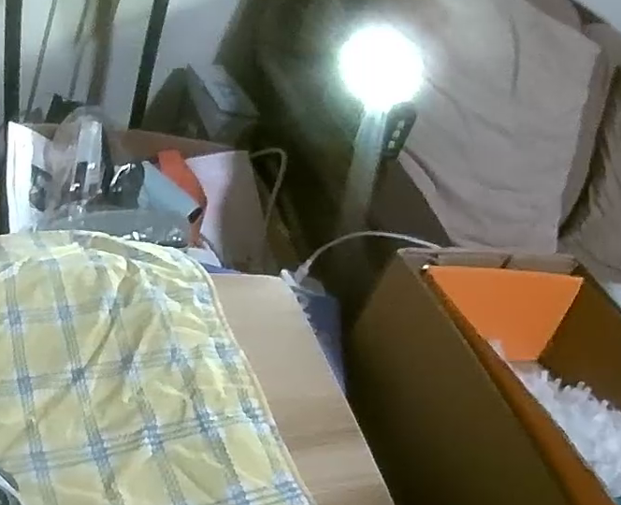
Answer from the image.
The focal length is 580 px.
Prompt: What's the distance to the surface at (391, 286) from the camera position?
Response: Roughly 378 millimetres

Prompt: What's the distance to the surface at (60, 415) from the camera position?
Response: Roughly 250 millimetres

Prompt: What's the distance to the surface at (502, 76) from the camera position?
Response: Roughly 952 millimetres

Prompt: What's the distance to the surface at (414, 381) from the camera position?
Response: Roughly 354 millimetres

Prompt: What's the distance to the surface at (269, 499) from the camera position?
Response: Roughly 258 millimetres

